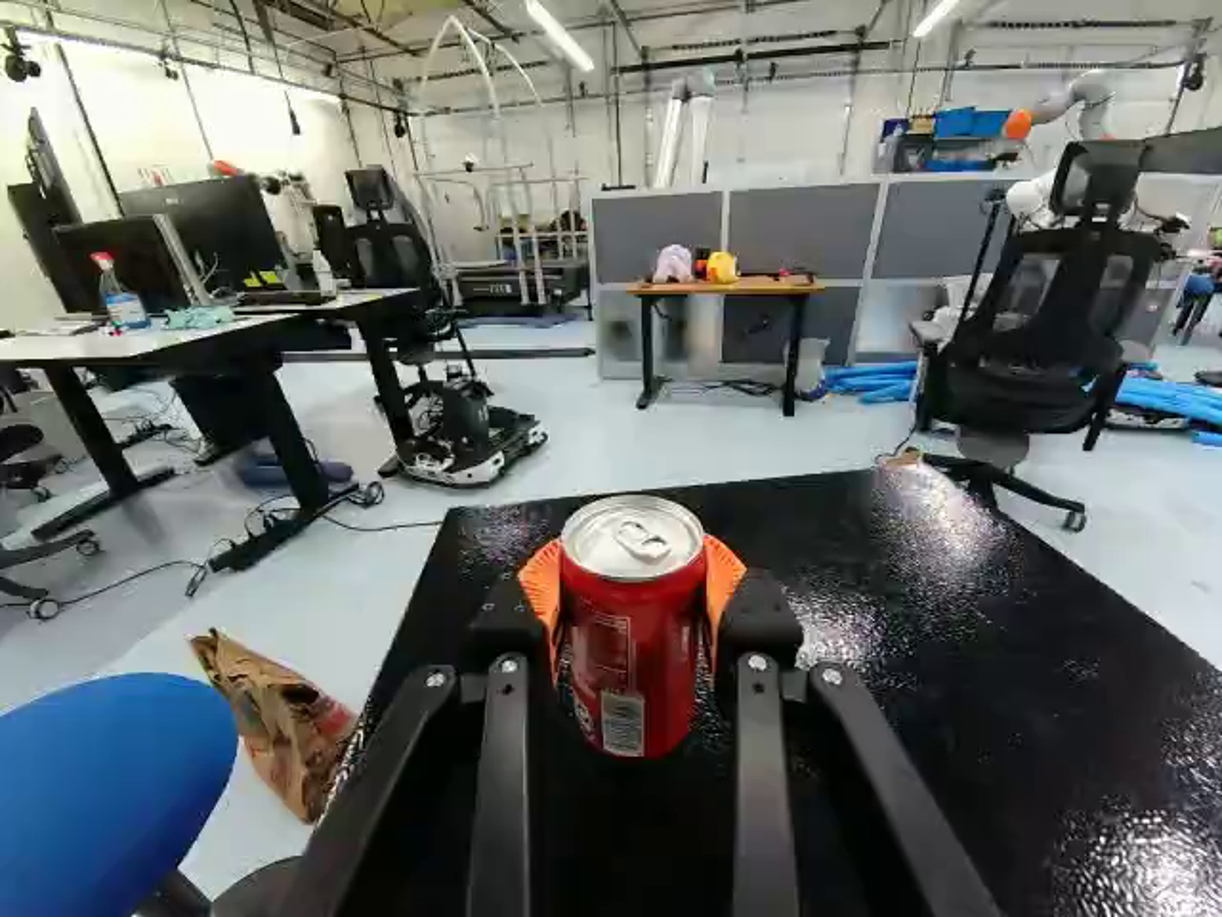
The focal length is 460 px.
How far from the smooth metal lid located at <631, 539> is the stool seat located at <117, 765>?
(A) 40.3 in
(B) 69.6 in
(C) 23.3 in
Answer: (C)
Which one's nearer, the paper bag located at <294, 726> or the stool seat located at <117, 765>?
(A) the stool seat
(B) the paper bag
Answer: (A)
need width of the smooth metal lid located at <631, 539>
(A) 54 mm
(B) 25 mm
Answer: (A)
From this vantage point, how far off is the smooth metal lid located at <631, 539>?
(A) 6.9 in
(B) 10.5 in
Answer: (A)
